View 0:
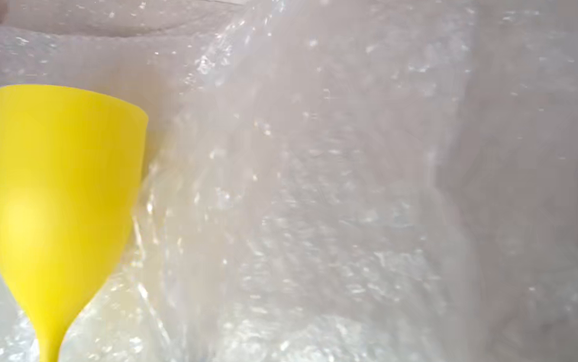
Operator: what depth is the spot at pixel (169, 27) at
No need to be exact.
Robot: 261 millimeters
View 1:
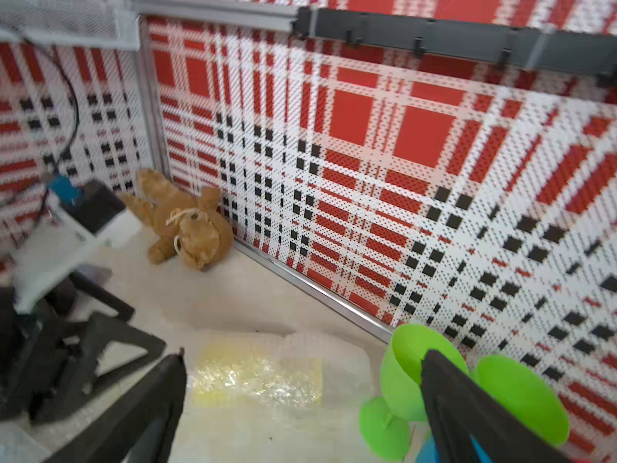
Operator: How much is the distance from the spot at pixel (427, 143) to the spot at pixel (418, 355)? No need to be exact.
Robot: 274 millimeters
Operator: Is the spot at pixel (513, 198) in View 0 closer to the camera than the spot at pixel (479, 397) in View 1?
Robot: nope
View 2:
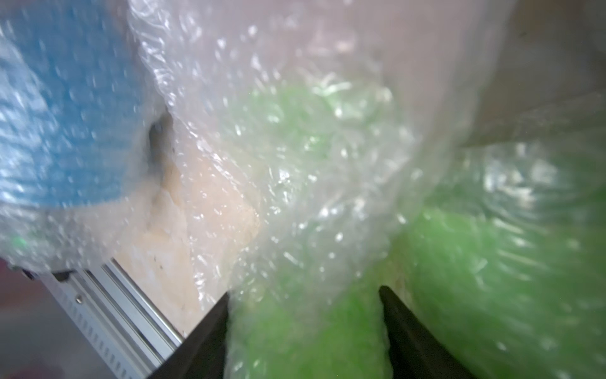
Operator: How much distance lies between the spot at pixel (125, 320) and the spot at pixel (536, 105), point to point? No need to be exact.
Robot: 362 millimeters
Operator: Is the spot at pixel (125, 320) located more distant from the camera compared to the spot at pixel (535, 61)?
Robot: yep
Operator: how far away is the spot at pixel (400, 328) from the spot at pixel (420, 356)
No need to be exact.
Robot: 12 millimeters
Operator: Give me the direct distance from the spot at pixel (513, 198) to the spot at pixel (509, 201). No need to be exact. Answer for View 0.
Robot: 2 millimeters
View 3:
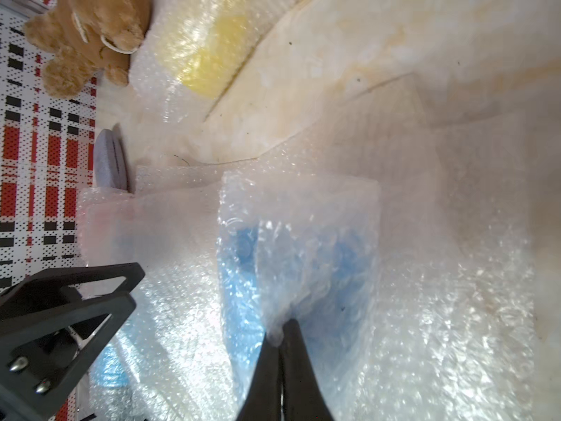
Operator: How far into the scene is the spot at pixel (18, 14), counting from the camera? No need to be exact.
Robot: 517 millimeters
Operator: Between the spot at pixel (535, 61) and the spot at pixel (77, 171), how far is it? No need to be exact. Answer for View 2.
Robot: 227 millimeters
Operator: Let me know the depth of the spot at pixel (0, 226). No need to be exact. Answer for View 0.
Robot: 161 millimeters
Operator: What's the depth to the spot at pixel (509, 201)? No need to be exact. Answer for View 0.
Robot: 178 millimeters
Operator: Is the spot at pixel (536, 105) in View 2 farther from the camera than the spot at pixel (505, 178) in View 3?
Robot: nope
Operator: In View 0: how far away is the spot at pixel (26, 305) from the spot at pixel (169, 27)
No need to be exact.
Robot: 185 millimeters
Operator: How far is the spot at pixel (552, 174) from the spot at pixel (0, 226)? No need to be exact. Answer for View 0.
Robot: 232 millimeters
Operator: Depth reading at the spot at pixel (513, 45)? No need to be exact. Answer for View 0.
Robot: 191 millimeters
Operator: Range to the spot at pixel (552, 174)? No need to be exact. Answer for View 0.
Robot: 178 millimeters
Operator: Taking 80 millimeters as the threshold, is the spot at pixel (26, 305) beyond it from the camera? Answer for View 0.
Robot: yep
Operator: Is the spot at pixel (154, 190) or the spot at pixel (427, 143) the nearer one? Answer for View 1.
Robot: the spot at pixel (427, 143)
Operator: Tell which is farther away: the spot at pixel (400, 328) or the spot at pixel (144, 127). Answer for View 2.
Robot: the spot at pixel (144, 127)
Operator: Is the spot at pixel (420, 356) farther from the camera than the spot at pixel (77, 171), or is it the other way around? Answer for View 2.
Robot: the spot at pixel (77, 171)
